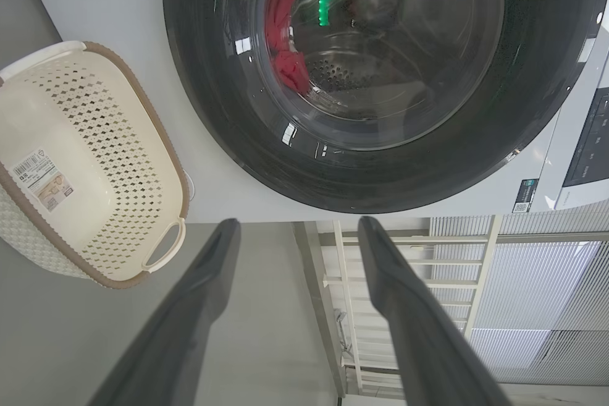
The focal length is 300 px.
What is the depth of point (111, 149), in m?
0.46
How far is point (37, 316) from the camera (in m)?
0.43
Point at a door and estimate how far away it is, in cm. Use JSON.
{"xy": [212, 86], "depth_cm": 41.2}
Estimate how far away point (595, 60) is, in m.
0.36
